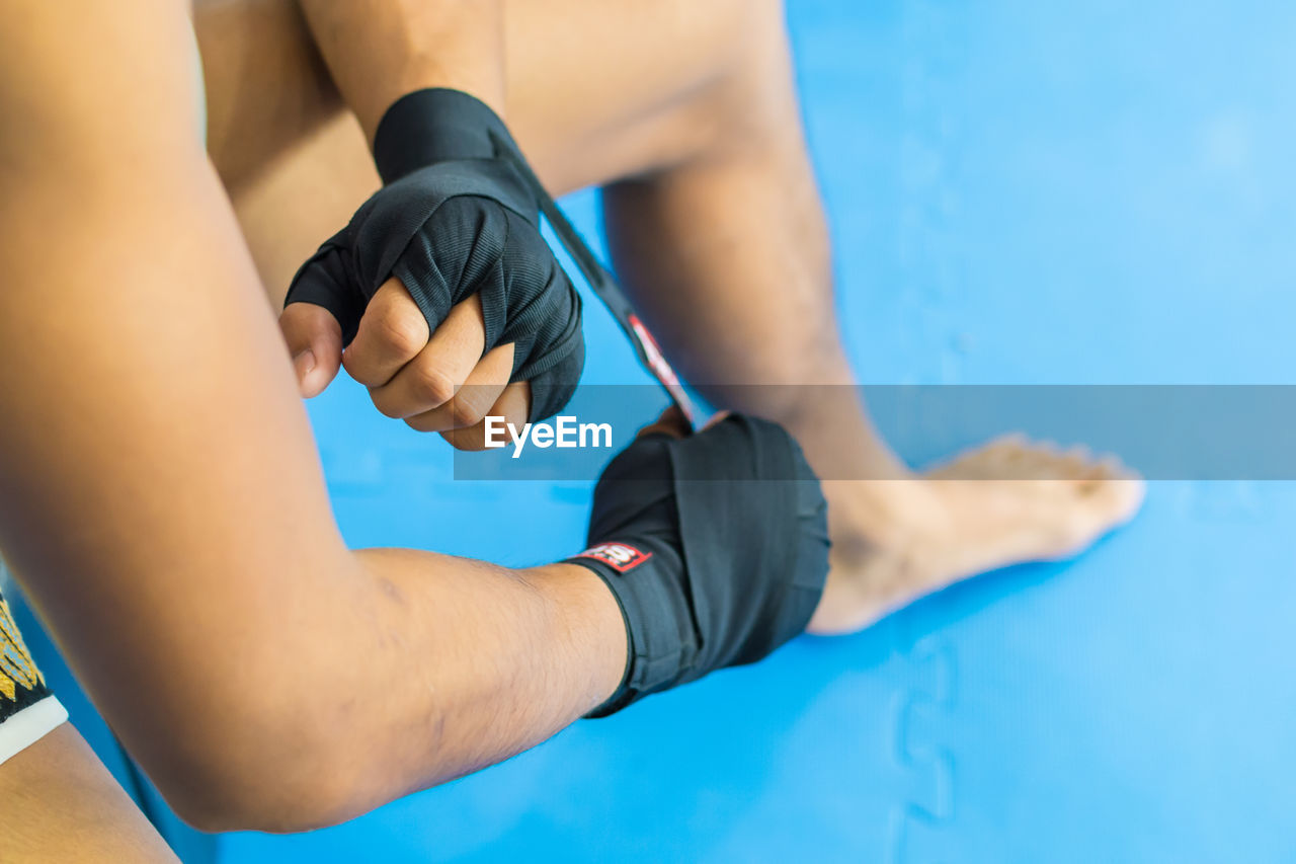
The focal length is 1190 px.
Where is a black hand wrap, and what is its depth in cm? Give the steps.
Position in the image: (457, 243)
Endpoints: (376, 137), (570, 396)
Size in pixels = √((570 − 376)² + (396 − 137)²) = 324 px
Real size ≈ 14.0 cm
Depth = focal length × real size ÷ size in pixels = 1190 × 14.0 ÷ 324 = 51.4 cm
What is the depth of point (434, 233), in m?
0.487
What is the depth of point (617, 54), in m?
0.702
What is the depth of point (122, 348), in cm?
36.9
